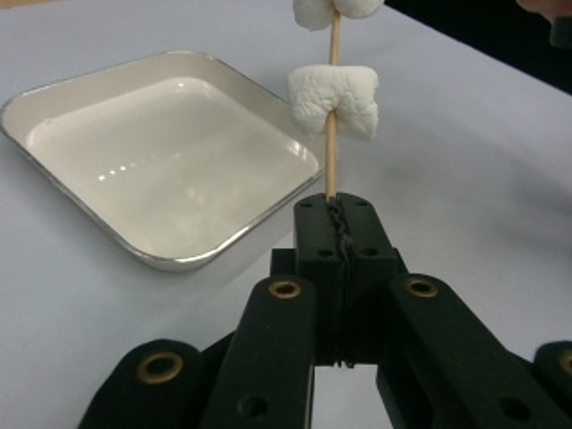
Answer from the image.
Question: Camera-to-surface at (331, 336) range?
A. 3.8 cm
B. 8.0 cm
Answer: B.

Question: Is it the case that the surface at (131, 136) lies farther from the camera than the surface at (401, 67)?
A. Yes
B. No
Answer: B.

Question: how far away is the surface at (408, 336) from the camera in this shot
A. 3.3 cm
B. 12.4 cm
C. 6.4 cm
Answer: C.

